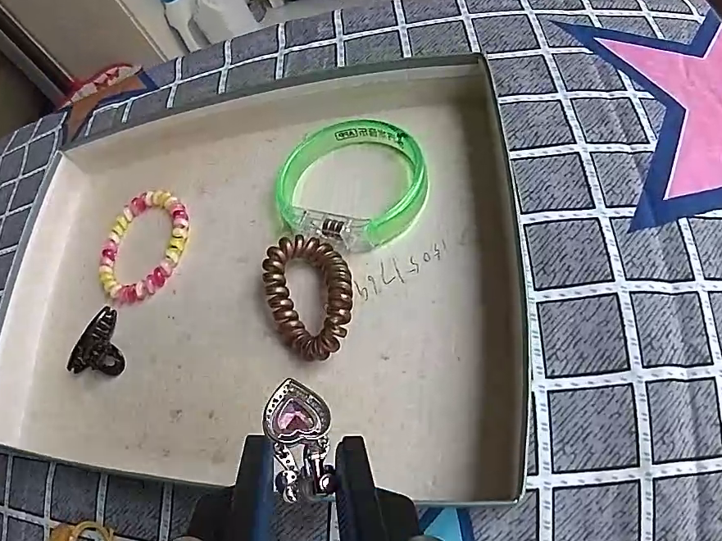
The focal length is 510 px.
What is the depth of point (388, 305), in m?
0.222
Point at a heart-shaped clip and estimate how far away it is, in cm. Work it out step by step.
Location: (296, 424)
Opposite edges: (296, 381), (296, 502)
Apparent span = 502 − 381 = 121 px
Physical span ≈ 3.3 cm
Distance from the camera = focal length × physical span / apparent span = 510 × 3.3 / 121 = 13.9 cm
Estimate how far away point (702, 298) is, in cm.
17.1
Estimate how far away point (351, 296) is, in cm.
22.9
